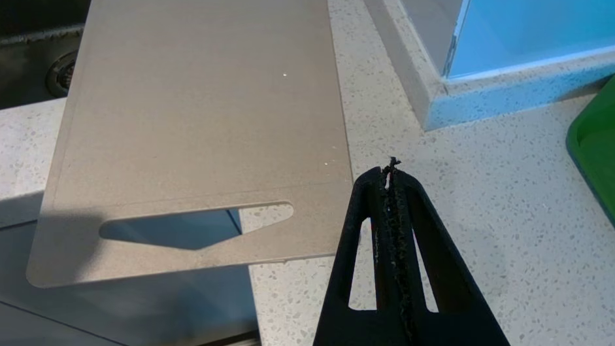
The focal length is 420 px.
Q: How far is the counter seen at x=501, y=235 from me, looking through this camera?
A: 0.318 m
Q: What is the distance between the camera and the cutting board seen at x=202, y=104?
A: 0.405 m
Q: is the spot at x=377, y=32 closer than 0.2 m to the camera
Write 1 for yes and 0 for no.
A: 0
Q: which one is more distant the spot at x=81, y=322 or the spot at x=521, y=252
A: the spot at x=81, y=322
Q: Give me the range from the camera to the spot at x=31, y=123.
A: 0.416 m
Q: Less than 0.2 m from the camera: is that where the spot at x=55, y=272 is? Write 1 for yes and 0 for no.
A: 0
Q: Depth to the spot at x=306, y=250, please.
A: 0.322 m
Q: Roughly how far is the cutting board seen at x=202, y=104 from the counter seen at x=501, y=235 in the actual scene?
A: 0.289 m
